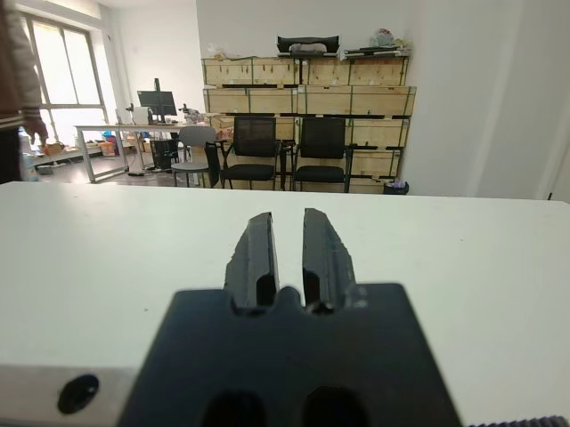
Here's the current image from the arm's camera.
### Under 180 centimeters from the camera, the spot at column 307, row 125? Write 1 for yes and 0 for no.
0

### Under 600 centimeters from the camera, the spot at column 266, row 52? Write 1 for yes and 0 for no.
1

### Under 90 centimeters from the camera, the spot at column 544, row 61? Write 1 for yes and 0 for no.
0

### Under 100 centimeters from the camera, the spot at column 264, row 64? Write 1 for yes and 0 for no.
0

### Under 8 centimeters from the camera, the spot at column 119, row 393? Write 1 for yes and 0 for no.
0

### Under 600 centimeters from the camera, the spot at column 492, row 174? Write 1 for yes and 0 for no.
1

